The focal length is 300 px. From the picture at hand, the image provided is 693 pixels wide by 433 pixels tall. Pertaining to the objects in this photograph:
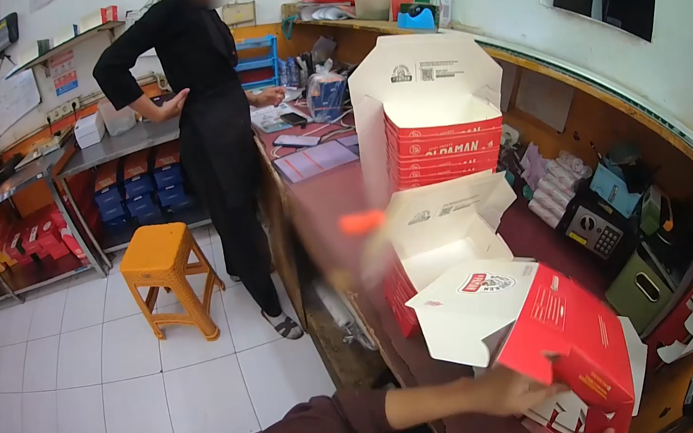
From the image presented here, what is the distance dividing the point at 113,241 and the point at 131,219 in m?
0.225

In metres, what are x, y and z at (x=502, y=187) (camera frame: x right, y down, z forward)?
(0.250, -0.046, 0.427)

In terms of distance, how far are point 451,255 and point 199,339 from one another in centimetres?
131.8

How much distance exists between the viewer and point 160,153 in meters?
1.618

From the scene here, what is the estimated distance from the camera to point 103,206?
1444 mm

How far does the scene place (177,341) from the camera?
121.6cm

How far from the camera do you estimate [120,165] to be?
58.88 inches

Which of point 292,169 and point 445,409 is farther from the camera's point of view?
point 292,169

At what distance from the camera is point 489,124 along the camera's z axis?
408 millimetres

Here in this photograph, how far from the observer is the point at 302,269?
4.335 ft

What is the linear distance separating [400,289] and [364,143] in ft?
0.861

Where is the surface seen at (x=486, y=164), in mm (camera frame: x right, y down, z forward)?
(234, -87, 451)

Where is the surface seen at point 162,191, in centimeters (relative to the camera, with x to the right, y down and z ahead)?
(-115.3, -15.6, 159.1)

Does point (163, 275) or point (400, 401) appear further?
point (163, 275)

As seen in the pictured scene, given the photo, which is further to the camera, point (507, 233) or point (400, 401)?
point (507, 233)

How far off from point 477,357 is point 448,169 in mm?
326

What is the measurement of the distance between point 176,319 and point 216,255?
67.3 cm

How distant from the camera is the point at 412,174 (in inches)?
18.06

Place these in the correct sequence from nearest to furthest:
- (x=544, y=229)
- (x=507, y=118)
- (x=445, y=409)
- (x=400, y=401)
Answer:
(x=445, y=409) → (x=400, y=401) → (x=544, y=229) → (x=507, y=118)

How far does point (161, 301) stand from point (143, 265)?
0.524 m

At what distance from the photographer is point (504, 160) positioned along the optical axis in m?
0.861

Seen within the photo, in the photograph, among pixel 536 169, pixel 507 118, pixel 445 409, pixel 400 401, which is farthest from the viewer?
pixel 507 118

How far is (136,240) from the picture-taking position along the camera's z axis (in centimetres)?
104.0
